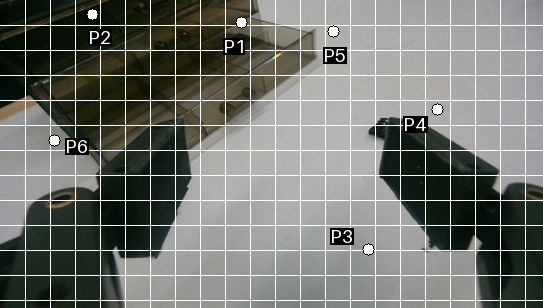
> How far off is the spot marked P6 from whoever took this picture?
~26.9 centimeters
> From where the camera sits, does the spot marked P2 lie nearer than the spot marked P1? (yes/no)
Yes
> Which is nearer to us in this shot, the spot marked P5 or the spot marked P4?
The spot marked P4
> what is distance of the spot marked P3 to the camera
~14.8 centimeters
